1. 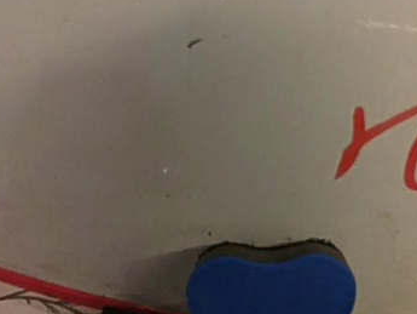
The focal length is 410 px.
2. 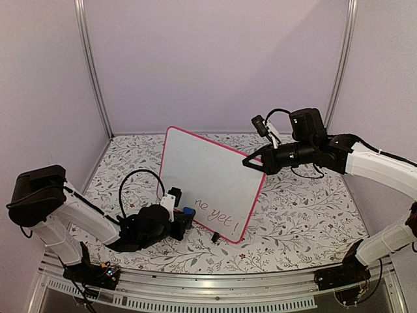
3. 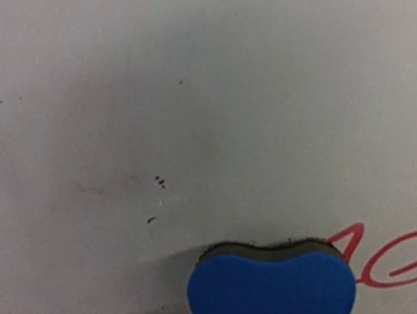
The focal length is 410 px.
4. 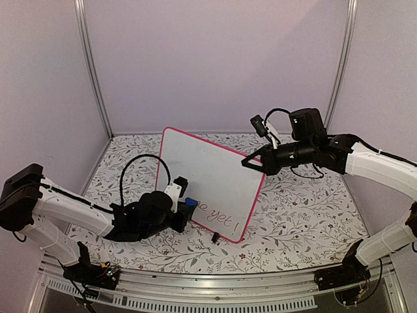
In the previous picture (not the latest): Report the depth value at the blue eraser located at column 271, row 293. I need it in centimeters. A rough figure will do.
8 cm
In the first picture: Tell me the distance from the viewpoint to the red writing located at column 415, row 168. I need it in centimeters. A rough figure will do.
9 cm
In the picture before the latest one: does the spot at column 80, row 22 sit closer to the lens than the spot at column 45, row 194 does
yes
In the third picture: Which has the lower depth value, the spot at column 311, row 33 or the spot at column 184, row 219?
the spot at column 311, row 33
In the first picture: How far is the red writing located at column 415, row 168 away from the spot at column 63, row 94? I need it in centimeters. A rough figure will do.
8 cm
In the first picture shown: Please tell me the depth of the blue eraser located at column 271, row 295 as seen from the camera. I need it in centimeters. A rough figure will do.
8 cm
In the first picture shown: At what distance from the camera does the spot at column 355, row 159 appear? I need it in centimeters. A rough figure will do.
9 cm
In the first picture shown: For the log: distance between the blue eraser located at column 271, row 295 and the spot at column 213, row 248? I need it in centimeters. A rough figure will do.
2 cm
